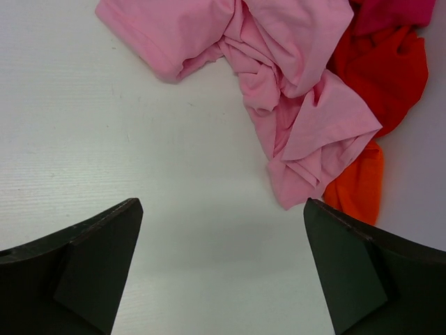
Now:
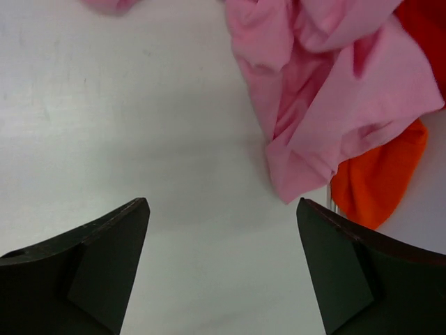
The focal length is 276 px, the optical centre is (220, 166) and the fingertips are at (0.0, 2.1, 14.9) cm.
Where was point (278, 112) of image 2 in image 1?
[275, 141]
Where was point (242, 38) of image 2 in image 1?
[249, 95]
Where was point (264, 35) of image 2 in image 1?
[261, 91]
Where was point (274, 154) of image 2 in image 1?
[273, 169]
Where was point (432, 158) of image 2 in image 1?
[393, 171]
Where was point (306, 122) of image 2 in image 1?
[291, 140]
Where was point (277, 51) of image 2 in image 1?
[270, 99]
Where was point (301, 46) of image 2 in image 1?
[285, 97]
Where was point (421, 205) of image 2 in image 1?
[394, 210]
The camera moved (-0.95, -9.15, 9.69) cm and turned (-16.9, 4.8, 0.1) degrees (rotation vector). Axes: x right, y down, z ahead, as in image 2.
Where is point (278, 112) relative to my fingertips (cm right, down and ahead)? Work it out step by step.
In image 1: (275, 141)
Lens distortion: small
Without the rotation = (275, 141) rotated by (16.9, -4.8, -0.1) degrees = (254, 55)
Parallax in y = 55 - 112 = -57 px
Pixels from centre = 55 - 166 = -111 px
Depth = (focal length * move down - pixels from centre * move ahead) / parallax = (276 * (-9.15) - (-111) * 9.69) / (-57) = (-2525.4 - (-1075.59)) / (-57) = -1449.81 / (-57) = 25.4 cm
Right of the camera = (x - centre x) * depth / focal length = (278 - 220) * 25.4 / 276 = 5.3 cm
Down from the camera = (y - centre y) * depth / focal length = (112 - 166) * 25.4 / 276 = -5.0 cm
From the fingertips = (right, down, depth) - fingertips = (5.3, -5.0, 25.4) - (0.0, 2.1, 14.9) = (5.3, -7.1, 10.5) cm
If I closed now, would that point be between the fingertips? no
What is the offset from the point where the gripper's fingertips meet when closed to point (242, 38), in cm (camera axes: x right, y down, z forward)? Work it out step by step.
In image 1: (249, 95)
Lens distortion: small
Without the rotation = (249, 95) rotated by (16.9, -4.8, -0.1) degrees = (228, -1)
Parallax in y = -1 - 38 = -39 px
Pixels from centre = -1 - 166 = -167 px
Depth = (focal length * move down - pixels from centre * move ahead) / parallax = (276 * (-9.15) - (-167) * 9.69) / (-39) = (-2525.4 - (-1618.23)) / (-39) = -907.17 / (-39) = 23.3 cm
Right of the camera = (x - centre x) * depth / focal length = (242 - 220) * 23.3 / 276 = 1.9 cm
Down from the camera = (y - centre y) * depth / focal length = (38 - 166) * 23.3 / 276 = -10.8 cm
From the fingertips = (right, down, depth) - fingertips = (1.9, -10.8, 23.3) - (0.0, 2.1, 14.9) = (1.9, -12.9, 8.4) cm
If I closed now, would that point be between the fingertips? no
